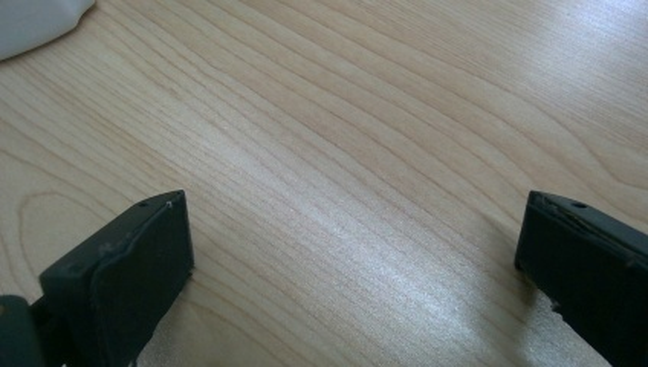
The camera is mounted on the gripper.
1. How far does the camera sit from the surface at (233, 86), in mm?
126
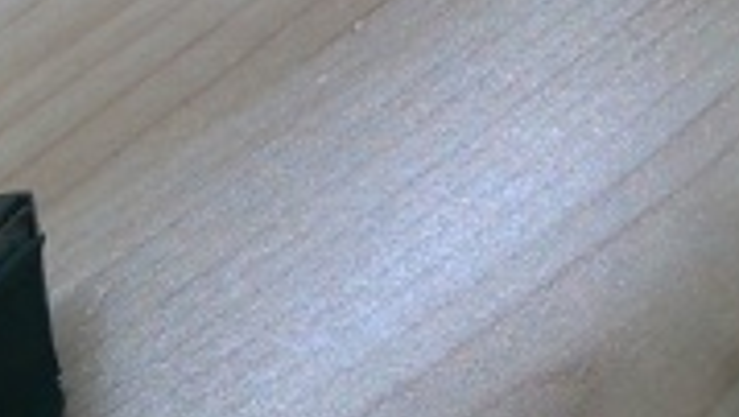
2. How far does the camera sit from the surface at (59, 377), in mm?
102
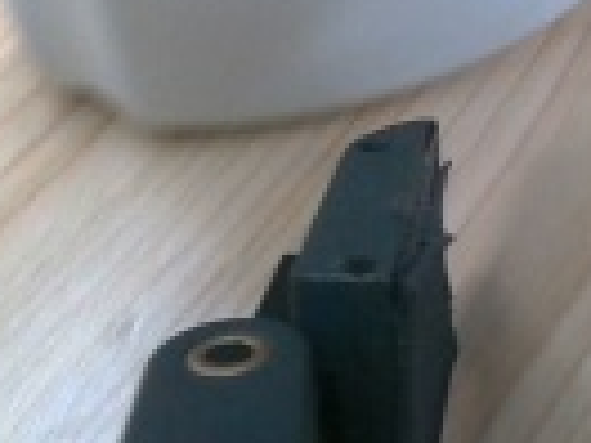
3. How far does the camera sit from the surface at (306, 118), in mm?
144
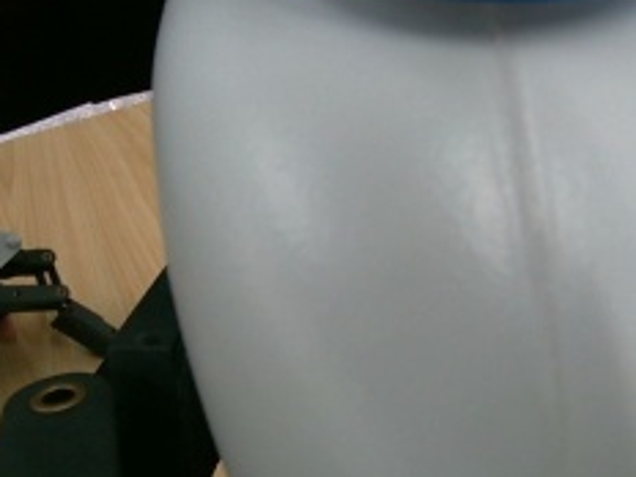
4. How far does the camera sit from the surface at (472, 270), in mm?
57
